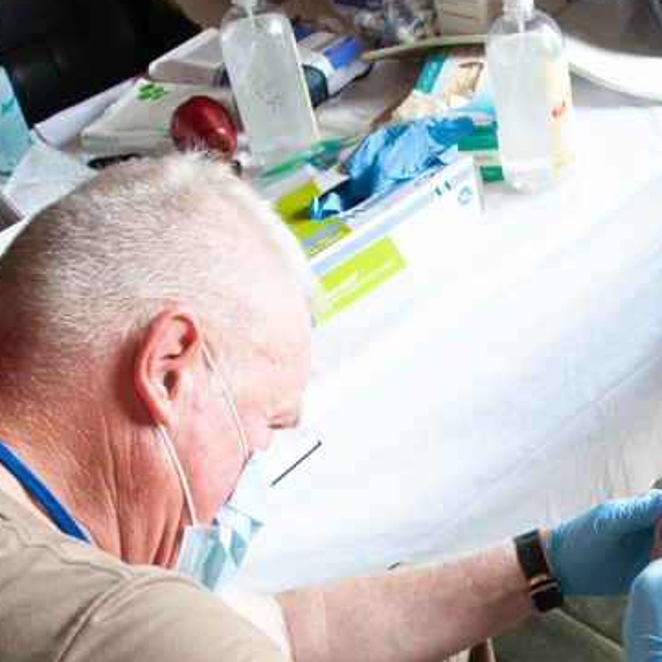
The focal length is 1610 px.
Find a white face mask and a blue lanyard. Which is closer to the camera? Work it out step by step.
White face mask: pixel (230, 519), depth ≈ 107.8 cm
Blue lanyard: pixel (4, 458), depth ≈ 90.1 cm
Comparison: 90.1 < 107.8
Closer to the camera: blue lanyard
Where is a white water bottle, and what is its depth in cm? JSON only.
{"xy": [528, 81], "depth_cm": 134.6}
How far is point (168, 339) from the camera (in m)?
0.93
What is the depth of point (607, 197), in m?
1.37
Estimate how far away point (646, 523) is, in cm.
121.2
